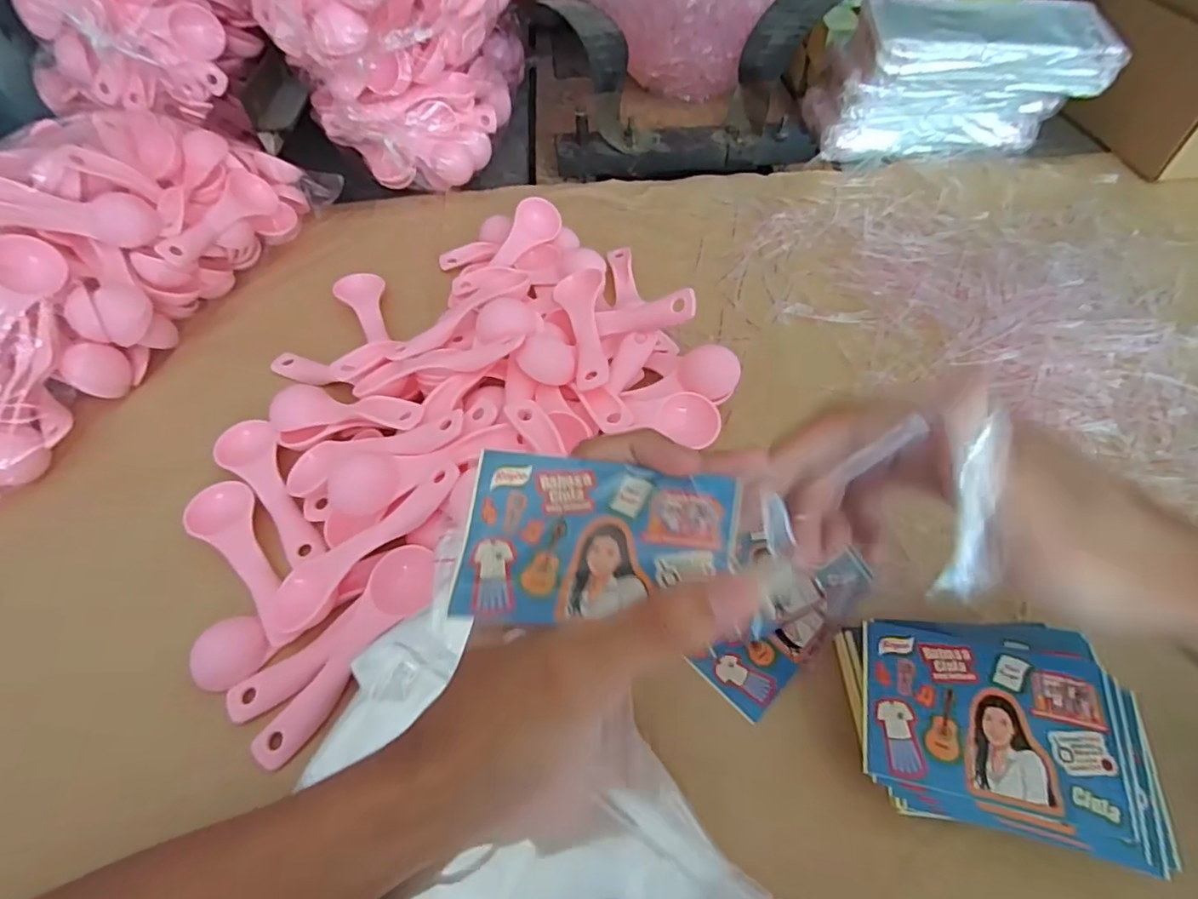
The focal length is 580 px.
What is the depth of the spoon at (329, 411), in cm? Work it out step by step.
Edges: (269, 408), (422, 408)
Actual size parallel to the image plane: about 9.0 cm
Apparent size = 422 - 269 = 153 px
Distance from the camera = focal length * actual size / apparent size = 580 * 9.0 / 153 = 34.1 cm
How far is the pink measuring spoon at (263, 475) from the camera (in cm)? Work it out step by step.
Edges: (232, 426), (318, 555)
Actual size parallel to the image plane: about 9.0 cm
Apparent size = sqrt((318 - 232)^2 + (555 - 426)^2) = 155 px
Distance from the camera = focal length * actual size / apparent size = 580 * 9.0 / 155 = 33.7 cm
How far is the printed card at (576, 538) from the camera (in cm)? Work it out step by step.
Edges: (466, 529), (734, 560)
Actual size parallel to the image plane: about 9.1 cm
Apparent size = sqrt((734 - 466)^2 + (560 - 529)^2) = 270 px
Distance from the camera = focal length * actual size / apparent size = 580 * 9.1 / 270 = 19.5 cm
